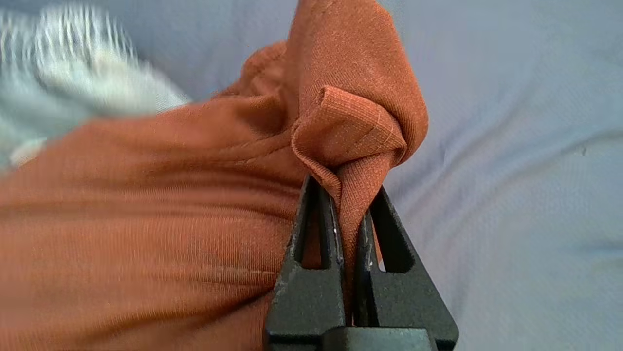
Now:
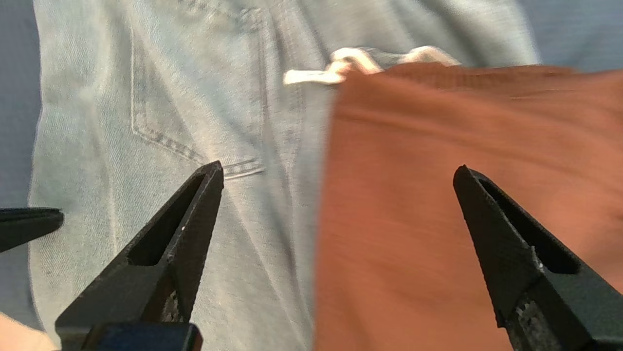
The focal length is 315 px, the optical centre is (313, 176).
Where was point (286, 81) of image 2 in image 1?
out of view
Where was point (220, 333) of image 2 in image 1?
out of view
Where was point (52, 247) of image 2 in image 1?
out of view
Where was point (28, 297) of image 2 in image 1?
out of view
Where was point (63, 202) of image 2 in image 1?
out of view
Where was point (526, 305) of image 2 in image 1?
on the gripper
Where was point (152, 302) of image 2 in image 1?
on the gripper
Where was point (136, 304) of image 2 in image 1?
on the gripper
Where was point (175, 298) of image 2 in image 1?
on the gripper
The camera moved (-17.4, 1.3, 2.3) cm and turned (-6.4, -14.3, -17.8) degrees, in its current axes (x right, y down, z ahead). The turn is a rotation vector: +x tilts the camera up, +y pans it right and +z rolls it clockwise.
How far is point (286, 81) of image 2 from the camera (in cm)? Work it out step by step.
In image 1: out of view, so can't triangulate
Depth by eye ≈ 22.9 cm
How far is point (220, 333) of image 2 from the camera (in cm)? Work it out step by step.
In image 1: out of view, so can't triangulate
Depth by eye ≈ 24.4 cm
